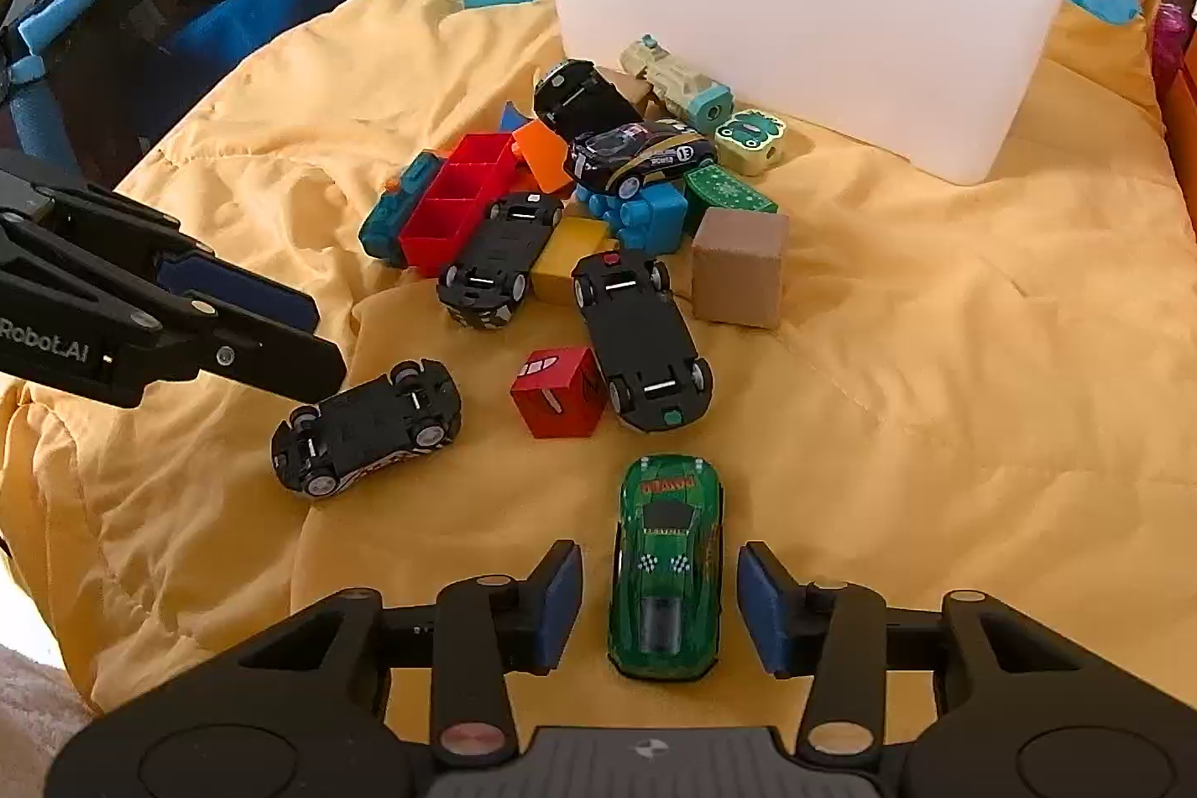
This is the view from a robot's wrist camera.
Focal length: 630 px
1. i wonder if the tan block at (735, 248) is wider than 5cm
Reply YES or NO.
NO
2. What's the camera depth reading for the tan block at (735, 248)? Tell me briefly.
I'd say 19.4cm.
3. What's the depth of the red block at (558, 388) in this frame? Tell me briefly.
Maybe 17.6cm.
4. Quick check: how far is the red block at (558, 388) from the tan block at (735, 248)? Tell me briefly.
Looks like 7.2cm.
